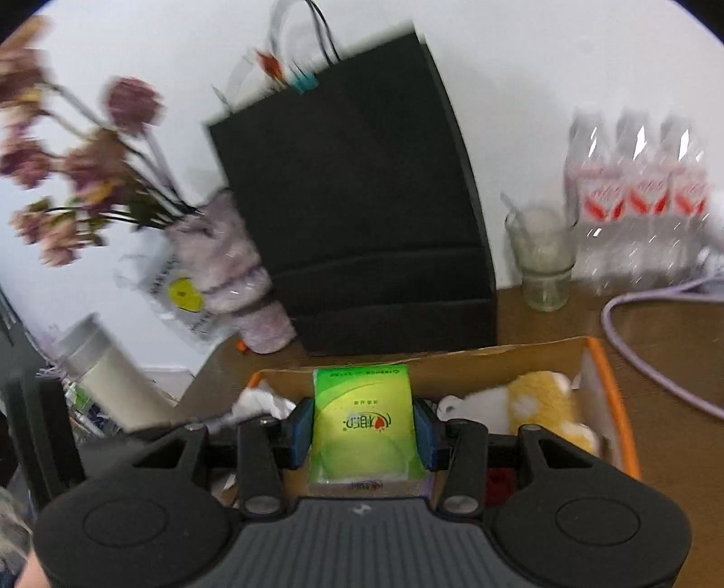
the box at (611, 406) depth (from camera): 7 inches
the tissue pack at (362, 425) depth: 5 inches
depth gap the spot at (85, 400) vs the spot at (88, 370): 37 inches
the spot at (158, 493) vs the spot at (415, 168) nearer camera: the spot at (158, 493)
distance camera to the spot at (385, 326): 15 inches
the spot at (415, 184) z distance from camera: 11 inches
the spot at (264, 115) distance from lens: 11 inches
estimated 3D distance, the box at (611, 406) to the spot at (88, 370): 18 inches
